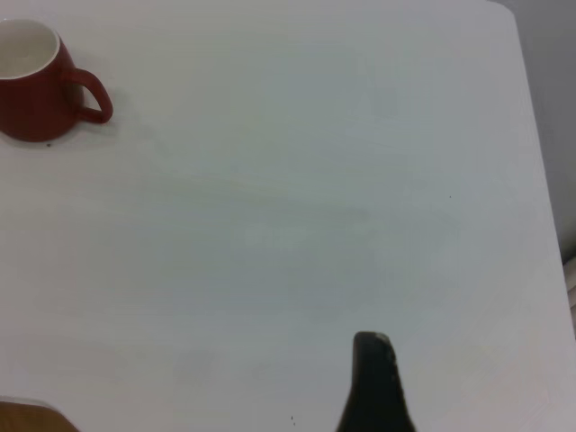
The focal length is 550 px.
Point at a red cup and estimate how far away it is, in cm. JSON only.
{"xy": [40, 81], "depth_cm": 47.7}
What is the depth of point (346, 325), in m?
0.490
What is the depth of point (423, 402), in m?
0.463
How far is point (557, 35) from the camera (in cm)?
71.8
